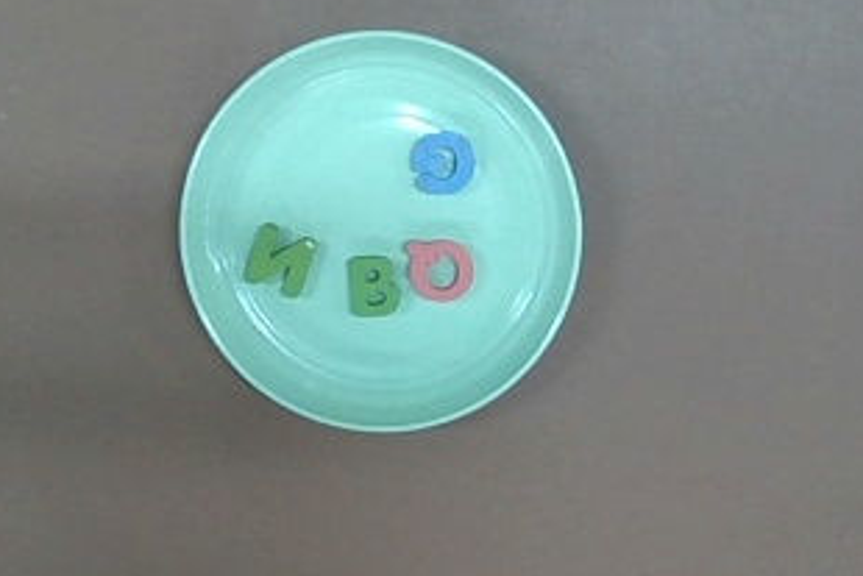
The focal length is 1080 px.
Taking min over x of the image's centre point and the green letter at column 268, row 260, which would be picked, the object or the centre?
the object

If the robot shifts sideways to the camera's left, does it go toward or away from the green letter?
toward

